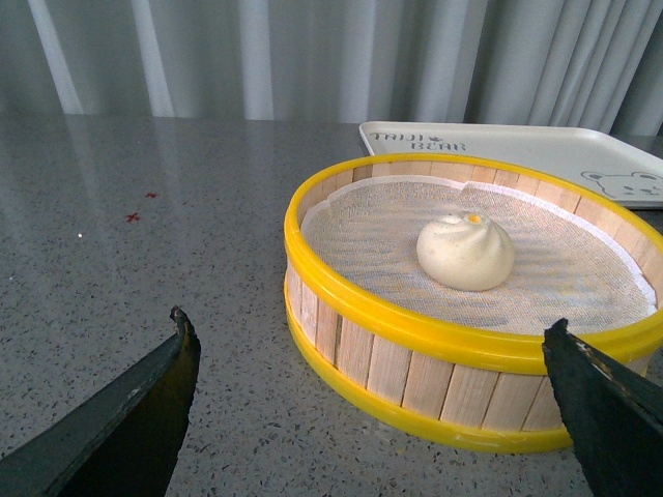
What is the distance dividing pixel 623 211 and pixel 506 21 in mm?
474

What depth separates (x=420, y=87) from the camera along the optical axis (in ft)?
2.212

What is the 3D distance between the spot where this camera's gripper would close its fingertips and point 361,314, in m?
0.079

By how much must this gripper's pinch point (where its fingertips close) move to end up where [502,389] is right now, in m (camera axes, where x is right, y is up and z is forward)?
(0.062, -0.034, 0.067)

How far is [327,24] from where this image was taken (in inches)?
24.31

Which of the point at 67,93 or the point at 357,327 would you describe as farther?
the point at 67,93

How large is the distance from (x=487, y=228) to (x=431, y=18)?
50.5cm

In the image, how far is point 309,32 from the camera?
2.039 ft

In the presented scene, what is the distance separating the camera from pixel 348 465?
0.185 meters

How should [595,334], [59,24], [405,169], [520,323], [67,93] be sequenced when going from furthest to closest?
1. [67,93]
2. [59,24]
3. [405,169]
4. [520,323]
5. [595,334]

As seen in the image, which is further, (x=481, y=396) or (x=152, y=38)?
(x=152, y=38)

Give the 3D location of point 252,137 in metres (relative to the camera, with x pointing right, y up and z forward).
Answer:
(-0.114, 0.170, 0.598)

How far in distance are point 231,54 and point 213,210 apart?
36.3 centimetres

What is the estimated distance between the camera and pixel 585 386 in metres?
0.085

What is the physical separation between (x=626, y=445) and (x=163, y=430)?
88 mm

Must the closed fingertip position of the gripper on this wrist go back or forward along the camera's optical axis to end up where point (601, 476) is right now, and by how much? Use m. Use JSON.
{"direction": "back", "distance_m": 0.020}

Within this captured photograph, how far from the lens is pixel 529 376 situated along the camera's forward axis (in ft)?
0.537

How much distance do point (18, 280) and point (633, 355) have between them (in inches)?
14.39

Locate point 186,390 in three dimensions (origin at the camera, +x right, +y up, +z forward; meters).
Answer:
(-0.032, -0.030, 0.091)

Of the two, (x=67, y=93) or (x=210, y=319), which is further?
(x=67, y=93)

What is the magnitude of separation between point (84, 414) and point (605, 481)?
9.8cm

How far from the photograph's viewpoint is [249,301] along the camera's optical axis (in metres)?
0.278

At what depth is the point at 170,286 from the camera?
289mm

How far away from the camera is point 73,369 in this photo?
0.733 feet

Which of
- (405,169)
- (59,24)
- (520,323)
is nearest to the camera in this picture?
(520,323)

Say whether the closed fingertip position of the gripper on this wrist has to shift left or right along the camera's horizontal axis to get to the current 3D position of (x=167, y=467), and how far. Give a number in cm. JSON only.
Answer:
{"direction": "left", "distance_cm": 4.3}

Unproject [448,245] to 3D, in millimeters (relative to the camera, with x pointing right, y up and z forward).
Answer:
(68, 5, 241)
